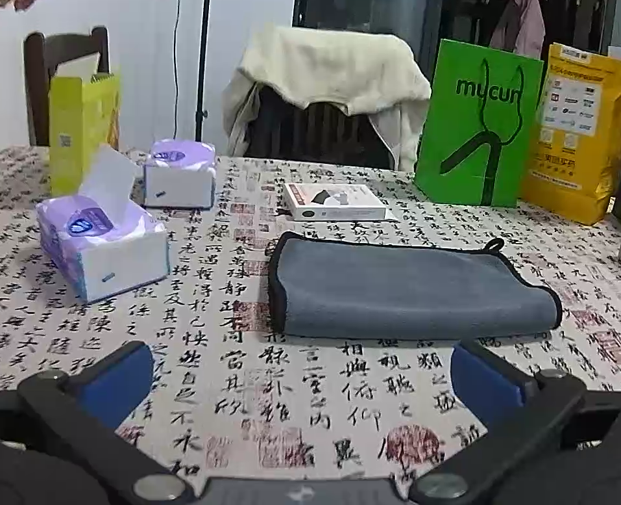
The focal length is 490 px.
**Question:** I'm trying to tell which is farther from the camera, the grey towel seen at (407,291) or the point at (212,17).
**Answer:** the point at (212,17)

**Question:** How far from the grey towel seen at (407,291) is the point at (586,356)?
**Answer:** 8.0 inches

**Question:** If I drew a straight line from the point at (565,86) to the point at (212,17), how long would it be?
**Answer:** 58.4 inches

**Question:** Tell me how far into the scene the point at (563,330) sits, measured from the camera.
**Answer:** 18.6 inches

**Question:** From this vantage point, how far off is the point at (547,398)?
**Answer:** 3.4 inches

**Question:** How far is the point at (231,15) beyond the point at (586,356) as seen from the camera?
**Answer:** 53.7 inches

